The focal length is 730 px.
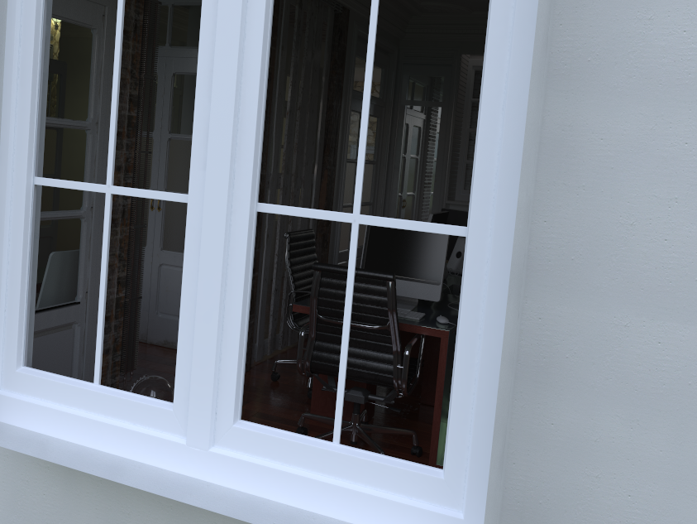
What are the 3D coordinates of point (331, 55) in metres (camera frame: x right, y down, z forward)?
(-0.14, -1.70, 5.92)

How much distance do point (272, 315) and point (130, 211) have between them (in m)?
1.91

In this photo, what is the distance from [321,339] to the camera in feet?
12.4

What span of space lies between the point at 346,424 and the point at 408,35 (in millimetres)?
4583

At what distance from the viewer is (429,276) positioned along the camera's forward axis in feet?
13.4

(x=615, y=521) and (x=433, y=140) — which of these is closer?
(x=615, y=521)

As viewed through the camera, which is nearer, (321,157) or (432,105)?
(321,157)

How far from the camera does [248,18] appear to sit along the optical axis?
5.82ft

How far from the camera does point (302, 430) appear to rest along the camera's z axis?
4074mm

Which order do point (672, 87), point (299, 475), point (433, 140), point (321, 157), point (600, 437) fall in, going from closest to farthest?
point (672, 87), point (600, 437), point (299, 475), point (321, 157), point (433, 140)

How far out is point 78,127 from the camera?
3.42 meters

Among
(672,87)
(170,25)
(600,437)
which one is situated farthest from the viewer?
(170,25)

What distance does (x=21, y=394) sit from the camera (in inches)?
85.0

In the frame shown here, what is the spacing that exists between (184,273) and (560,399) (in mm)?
977

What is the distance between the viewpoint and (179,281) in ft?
18.0

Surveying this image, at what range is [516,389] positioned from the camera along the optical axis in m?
1.75

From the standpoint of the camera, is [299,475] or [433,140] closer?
[299,475]

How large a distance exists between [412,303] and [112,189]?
2.52m

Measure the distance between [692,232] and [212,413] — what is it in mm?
1218

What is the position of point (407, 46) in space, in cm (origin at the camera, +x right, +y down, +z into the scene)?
(60, -218, 733)

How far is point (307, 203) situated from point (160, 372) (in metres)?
1.77

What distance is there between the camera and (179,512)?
7.02ft

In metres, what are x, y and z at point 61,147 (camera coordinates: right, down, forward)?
(-1.34, -0.53, 3.35)
